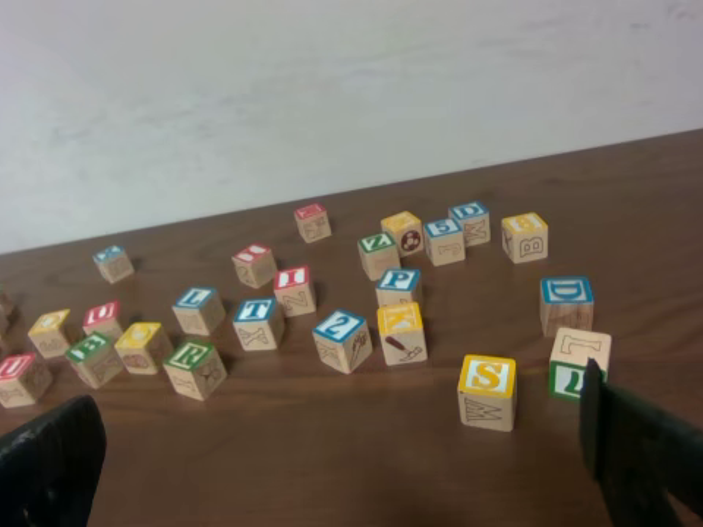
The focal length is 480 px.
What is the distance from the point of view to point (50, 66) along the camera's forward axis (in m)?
0.551

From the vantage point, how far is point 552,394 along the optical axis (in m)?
0.296

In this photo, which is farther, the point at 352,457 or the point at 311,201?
the point at 311,201

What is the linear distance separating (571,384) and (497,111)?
0.386 metres

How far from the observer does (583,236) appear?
435 millimetres

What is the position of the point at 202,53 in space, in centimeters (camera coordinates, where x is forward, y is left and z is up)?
(54.1, 17.2, 24.3)

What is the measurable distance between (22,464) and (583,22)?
0.619m

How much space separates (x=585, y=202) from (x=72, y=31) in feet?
1.953

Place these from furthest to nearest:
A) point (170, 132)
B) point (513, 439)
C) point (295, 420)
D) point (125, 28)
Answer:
point (170, 132)
point (125, 28)
point (295, 420)
point (513, 439)

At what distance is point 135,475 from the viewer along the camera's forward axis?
302 millimetres

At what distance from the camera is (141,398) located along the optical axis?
362 millimetres

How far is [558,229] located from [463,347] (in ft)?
0.604

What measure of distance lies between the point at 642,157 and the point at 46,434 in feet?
2.040

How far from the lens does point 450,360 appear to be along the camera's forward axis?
0.337m

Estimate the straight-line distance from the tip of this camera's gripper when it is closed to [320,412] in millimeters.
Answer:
235

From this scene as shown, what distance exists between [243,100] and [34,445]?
55.1 cm

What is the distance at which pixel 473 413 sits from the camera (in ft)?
0.923

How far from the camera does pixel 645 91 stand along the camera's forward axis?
1.831ft

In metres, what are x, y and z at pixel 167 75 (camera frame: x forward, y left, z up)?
(0.554, 0.218, 0.224)

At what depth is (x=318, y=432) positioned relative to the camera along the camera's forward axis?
30.6cm

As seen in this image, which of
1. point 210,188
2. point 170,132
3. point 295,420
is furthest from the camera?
point 210,188

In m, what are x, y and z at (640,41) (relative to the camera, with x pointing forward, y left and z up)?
(0.532, -0.320, 0.246)

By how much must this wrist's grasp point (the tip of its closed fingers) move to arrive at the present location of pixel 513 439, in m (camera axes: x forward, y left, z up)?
(0.181, -0.096, -0.067)

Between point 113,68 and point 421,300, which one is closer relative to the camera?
point 421,300

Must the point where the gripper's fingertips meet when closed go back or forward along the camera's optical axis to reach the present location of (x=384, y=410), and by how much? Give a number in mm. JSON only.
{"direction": "forward", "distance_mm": 216}

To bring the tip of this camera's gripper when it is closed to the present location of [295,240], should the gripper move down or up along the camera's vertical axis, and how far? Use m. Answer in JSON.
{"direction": "up", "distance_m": 0.060}
